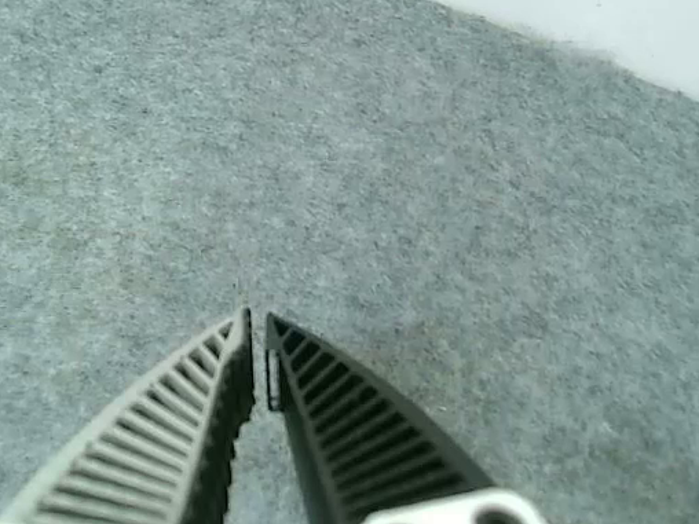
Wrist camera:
**Which is farther away in this picture, pixel x=40, y=431 or pixel x=377, y=17?**
Between pixel x=377, y=17 and pixel x=40, y=431, the one that lies farther from the camera is pixel x=377, y=17.

**Is pixel x=374, y=454 in front of pixel x=413, y=81, as seen from the camera?**
Yep

**How much farther from the camera is pixel x=219, y=14 than pixel x=490, y=446?**
The depth of pixel x=219, y=14 exceeds that of pixel x=490, y=446 by 7.1 centimeters.

